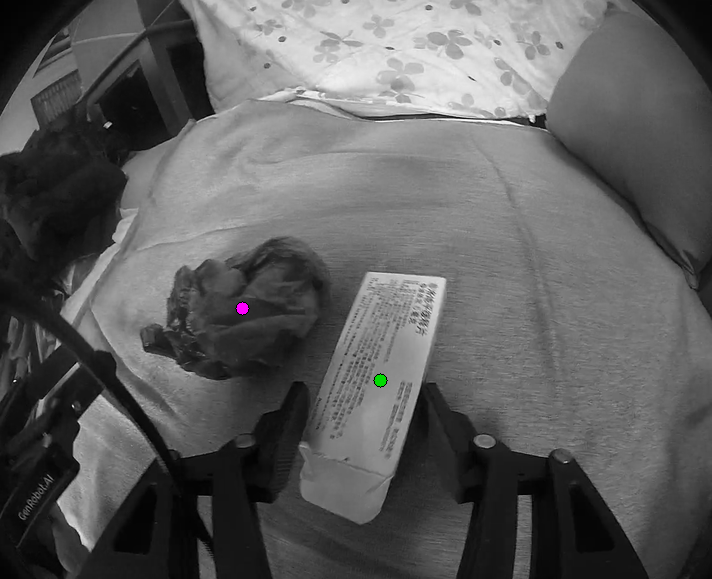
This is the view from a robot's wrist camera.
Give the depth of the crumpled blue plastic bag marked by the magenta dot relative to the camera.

Approximately 0.110 m

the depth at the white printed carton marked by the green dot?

Approximately 0.108 m

